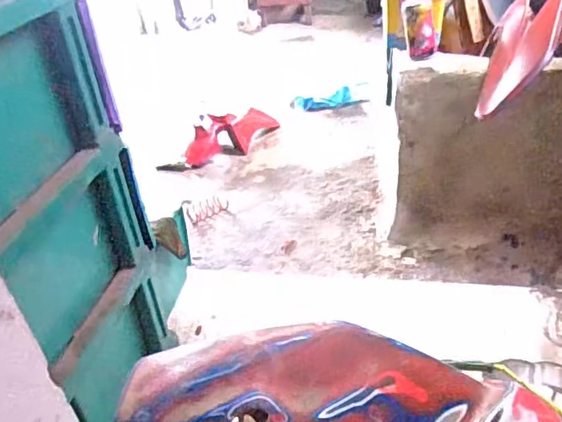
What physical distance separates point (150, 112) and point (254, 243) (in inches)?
37.41

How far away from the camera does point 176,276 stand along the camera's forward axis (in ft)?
3.356

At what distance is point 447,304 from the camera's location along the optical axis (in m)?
1.125

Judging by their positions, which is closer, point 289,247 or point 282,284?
point 282,284

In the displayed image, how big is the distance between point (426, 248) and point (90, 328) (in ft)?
2.832

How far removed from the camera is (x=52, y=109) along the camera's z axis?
2.097 feet

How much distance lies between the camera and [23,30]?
22.93 inches

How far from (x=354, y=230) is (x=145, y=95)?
4.283 ft

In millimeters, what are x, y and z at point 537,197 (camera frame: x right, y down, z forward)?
(600, -30, 1238)

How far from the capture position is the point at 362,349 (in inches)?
10.57

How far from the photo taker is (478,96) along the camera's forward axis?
46.61 inches

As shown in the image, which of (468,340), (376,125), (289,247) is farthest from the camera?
(376,125)

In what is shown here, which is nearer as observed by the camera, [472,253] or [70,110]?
[70,110]

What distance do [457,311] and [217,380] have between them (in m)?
0.965

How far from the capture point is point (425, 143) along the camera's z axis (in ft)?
4.183

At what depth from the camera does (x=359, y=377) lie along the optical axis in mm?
259

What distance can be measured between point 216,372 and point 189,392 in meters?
0.015

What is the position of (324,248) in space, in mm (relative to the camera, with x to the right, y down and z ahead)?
(116, 101, 1399)

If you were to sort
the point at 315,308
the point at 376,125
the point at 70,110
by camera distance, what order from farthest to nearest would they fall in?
the point at 376,125, the point at 315,308, the point at 70,110

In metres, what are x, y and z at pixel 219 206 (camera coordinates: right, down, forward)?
(-0.186, -0.012, 1.632)

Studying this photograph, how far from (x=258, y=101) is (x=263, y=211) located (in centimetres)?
86.9

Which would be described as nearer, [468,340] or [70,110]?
[70,110]

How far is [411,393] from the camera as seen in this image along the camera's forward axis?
0.272 metres
